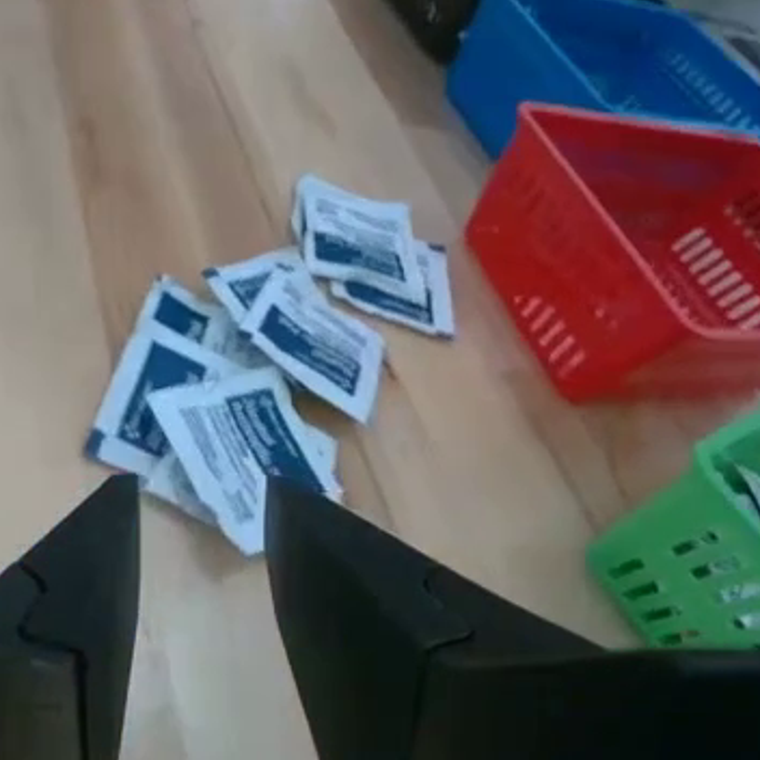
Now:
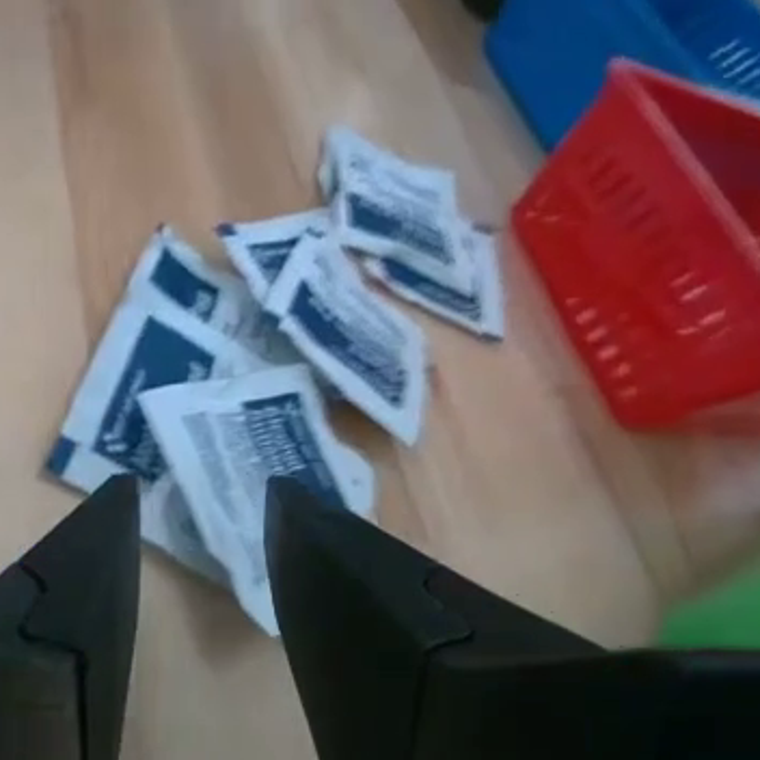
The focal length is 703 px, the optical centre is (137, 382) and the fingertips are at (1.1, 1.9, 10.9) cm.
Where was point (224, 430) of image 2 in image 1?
[212, 418]
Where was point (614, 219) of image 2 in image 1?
[541, 229]
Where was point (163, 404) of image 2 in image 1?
[165, 402]
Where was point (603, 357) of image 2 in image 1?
[543, 343]
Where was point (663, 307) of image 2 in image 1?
[585, 300]
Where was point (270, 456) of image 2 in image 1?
[250, 436]
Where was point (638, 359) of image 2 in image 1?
[573, 342]
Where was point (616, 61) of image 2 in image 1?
[523, 103]
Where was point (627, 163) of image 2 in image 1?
[540, 185]
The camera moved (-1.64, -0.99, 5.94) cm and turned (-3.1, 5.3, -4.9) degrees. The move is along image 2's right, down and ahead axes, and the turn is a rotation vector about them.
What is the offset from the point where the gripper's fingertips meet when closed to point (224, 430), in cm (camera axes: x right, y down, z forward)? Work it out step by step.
In image 1: (212, 418)
Lens distortion: small
With the camera's turn undone = (212, 418) rotated by (3.1, -5.3, 4.9) degrees = (145, 383)
Disparity in x = 145 − 224 = -79 px
Pixels from centre = 145 − 137 = 8 px
Depth = (focal length × move right − pixels from centre × move ahead) ÷ disparity = (703 × (-1.64) − 8 × 5.94) ÷ (-79) = (-1152.92 − 47.52) ÷ (-79) = -1200.44 ÷ (-79) = 15.2 cm
Right of the camera = (x − centre x) × depth ÷ focal length = (224 − 137) × 15.2 ÷ 703 = 1.9 cm
Down from the camera = (y − centre y) × depth ÷ focal length = (430 − 382) × 15.2 ÷ 703 = 1.0 cm
From the fingertips = (right, down, depth) − fingertips = (1.9, 1.0, 15.2) − (1.1, 1.9, 10.9) = (0.8, -0.9, 4.3) cm
If I closed now, would that point be between the fingertips? no
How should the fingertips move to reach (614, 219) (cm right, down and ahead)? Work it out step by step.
In image 1: (541, 229)
Lens distortion: small
With the camera's turn undone = (541, 229) rotated by (3.1, -5.3, 4.9) degrees = (475, 228)
Disparity in x = 475 − 614 = -139 px
Pixels from centre = 475 − 137 = 338 px
Depth = (focal length × move right − pixels from centre × move ahead) ÷ disparity = (703 × (-1.64) − 338 × 5.94) ÷ (-139) = (-1152.92 − 2007.72) ÷ (-139) = -3160.64 ÷ (-139) = 22.7 cm
Right of the camera ≈ 15.6 cm
Down from the camera ≈ -5.3 cm
From the fingertips = (right, down, depth) − fingertips = (15.6, -5.3, 22.7) − (1.1, 1.9, 10.9) = (14.5, -7.2, 11.8) cm
If I closed now, would that point be between the fingertips? no
